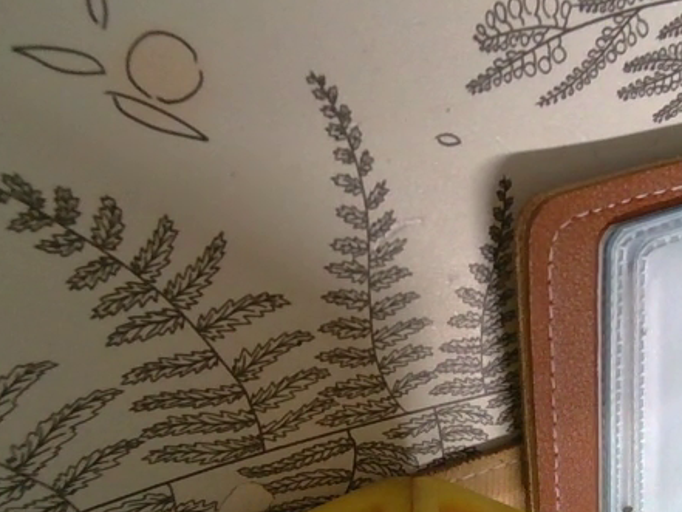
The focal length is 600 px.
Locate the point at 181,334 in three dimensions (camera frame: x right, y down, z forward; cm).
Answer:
(-1.9, 1.0, 7.6)

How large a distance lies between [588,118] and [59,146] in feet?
0.210

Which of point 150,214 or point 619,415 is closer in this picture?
point 150,214

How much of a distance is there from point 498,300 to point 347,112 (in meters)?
0.035

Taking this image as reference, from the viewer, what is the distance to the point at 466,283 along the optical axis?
8.3 centimetres

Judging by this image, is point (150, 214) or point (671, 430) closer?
point (150, 214)

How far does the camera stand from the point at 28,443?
0.247ft

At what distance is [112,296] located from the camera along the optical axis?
72mm

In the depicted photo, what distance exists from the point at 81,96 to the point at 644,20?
0.069m

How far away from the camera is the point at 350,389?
8.4cm

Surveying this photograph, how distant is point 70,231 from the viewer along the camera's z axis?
0.069m

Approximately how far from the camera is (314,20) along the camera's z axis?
0.222 ft

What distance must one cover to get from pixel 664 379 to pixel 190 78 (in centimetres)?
8.1

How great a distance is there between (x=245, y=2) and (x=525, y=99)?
36 mm

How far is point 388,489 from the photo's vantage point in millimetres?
84

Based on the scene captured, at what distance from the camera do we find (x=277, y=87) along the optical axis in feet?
0.226

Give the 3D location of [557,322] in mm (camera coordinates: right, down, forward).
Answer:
(31, 9, 83)

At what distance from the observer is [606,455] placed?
0.304ft

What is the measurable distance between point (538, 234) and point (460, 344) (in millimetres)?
20

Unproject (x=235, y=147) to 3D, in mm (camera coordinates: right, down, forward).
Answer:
(-12, -12, 70)

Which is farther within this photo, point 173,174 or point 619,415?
point 619,415
